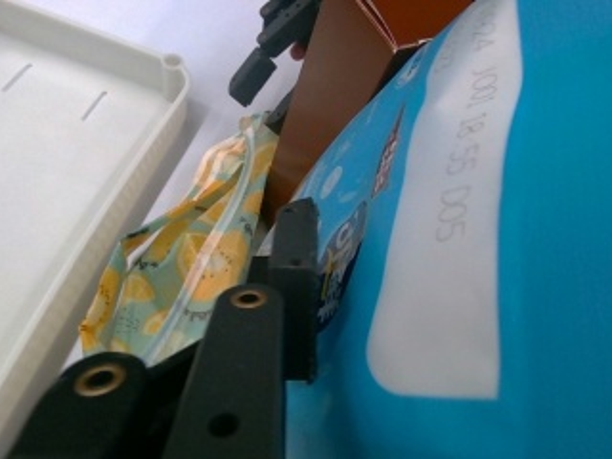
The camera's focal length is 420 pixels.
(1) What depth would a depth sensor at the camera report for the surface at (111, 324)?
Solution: 9.1 in
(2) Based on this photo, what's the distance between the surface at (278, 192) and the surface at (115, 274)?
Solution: 4.2 in
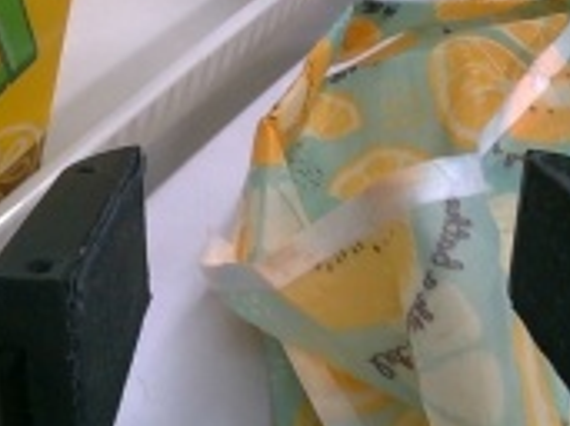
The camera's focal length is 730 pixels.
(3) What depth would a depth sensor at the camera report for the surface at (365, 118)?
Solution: 8.2 in
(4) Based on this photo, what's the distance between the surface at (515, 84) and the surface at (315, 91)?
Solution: 2.1 in
